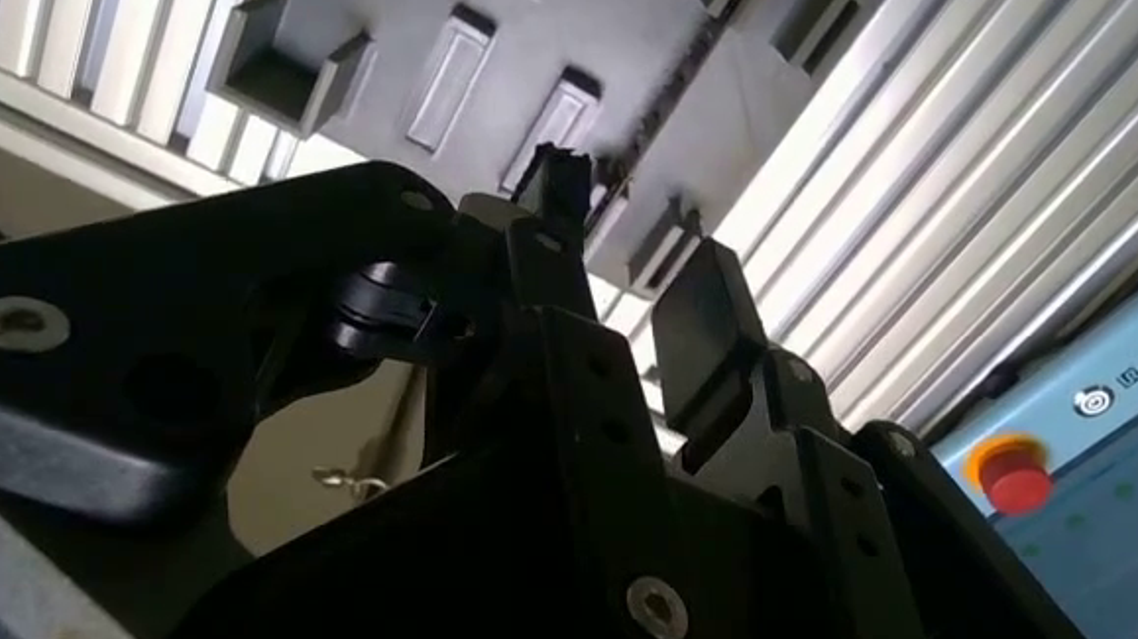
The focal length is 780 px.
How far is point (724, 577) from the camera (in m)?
0.079
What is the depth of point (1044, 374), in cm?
34.7
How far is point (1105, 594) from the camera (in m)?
0.414
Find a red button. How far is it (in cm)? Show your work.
Position in the image: (1013, 474)
Opposite edges: (1000, 451), (1030, 511)
Size in pixels = √((1030 - 1000)² + (511 - 451)²) = 67 px
Real size ≈ 3.0 cm
Depth = focal length × real size / size in pixels = 780 × 3.0 / 67 = 34.9 cm
